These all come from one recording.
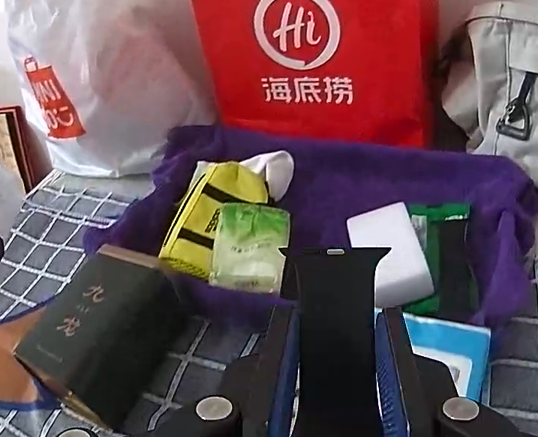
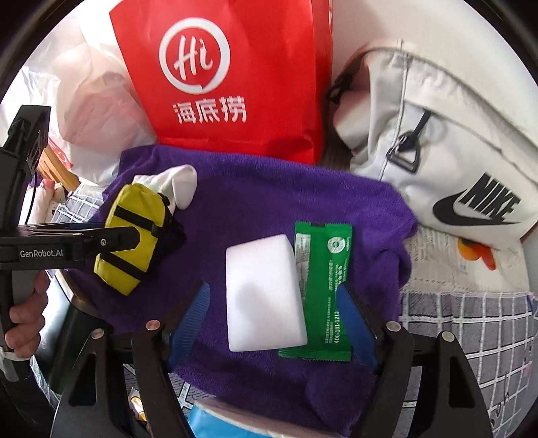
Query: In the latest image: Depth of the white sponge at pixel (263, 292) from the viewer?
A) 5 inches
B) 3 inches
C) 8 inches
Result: A
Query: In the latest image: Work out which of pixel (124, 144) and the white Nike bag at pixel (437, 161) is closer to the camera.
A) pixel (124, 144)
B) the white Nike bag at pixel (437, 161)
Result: B
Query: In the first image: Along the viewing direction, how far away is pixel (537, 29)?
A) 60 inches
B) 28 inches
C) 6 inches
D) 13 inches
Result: D
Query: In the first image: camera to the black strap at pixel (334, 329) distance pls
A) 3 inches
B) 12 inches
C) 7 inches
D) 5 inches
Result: D
